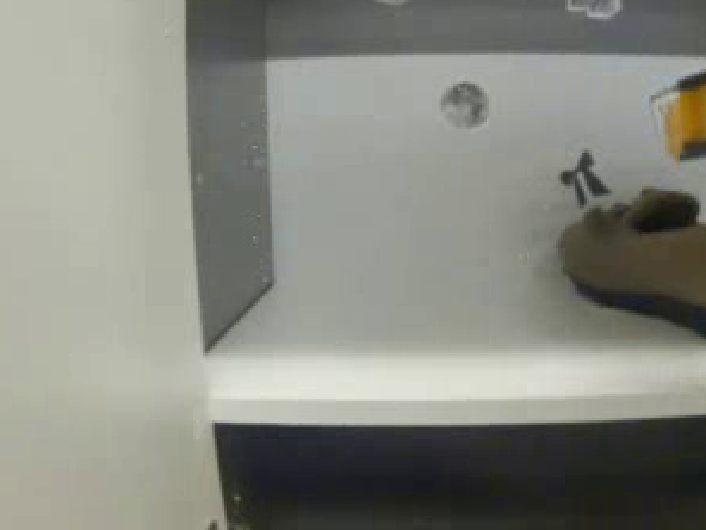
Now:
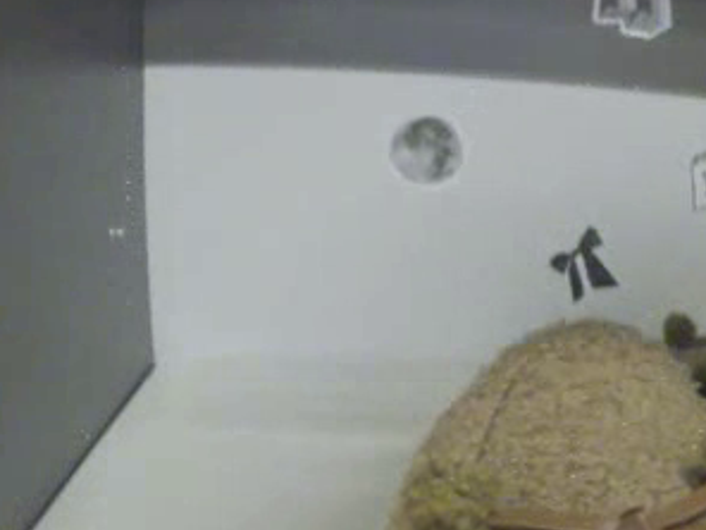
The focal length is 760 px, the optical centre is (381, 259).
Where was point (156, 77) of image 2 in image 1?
[274, 68]
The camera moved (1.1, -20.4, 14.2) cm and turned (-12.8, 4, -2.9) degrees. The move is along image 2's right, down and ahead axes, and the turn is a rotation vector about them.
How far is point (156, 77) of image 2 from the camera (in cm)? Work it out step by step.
In image 1: (274, 68)
Lens distortion: too large to triangulate
Depth by eye ≈ 39.8 cm
